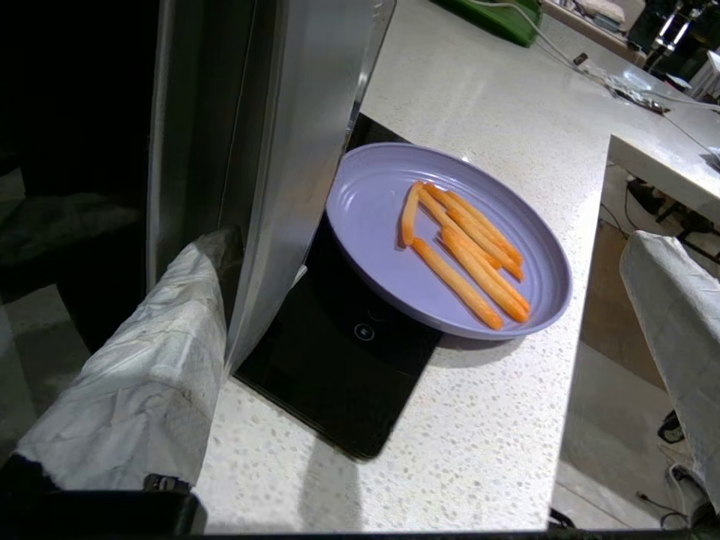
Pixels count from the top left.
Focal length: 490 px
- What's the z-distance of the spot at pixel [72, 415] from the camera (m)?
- 0.071 m.
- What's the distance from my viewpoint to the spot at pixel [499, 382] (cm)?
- 30.9 cm.
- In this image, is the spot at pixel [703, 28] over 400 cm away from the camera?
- No.
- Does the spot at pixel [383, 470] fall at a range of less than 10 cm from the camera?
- No.
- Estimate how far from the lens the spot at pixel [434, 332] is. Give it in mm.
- 311 mm.
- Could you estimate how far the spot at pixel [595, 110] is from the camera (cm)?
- 76.7 cm.
